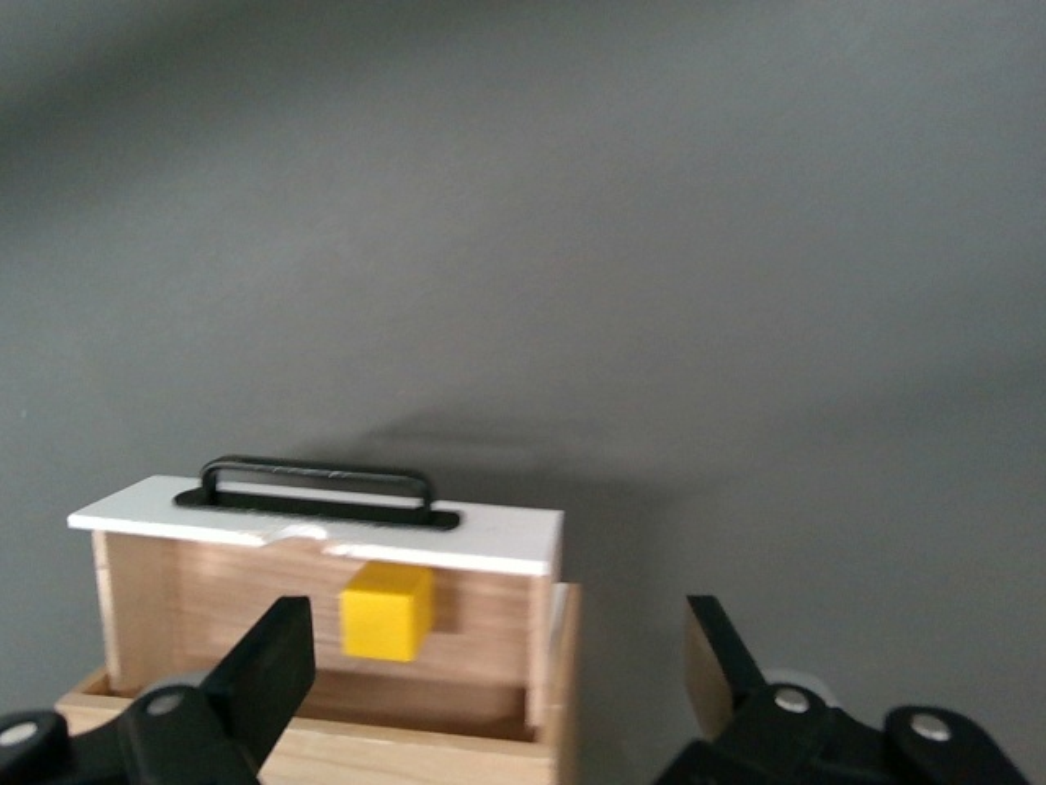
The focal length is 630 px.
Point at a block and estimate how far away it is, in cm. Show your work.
Location: (388, 610)
Edges: (338, 607), (434, 617)
Size in the image = sqrt((434 - 338)^2 + (617 - 607)^2) = 97 px
Physical size: about 6.8 cm
Depth = focal length * physical size / size in the image = 630 * 6.8 / 97 = 44.2 cm
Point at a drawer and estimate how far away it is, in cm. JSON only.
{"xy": [476, 614], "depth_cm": 45.7}
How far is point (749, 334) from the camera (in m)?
0.504
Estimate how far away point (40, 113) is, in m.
0.533
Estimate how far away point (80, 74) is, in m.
0.521
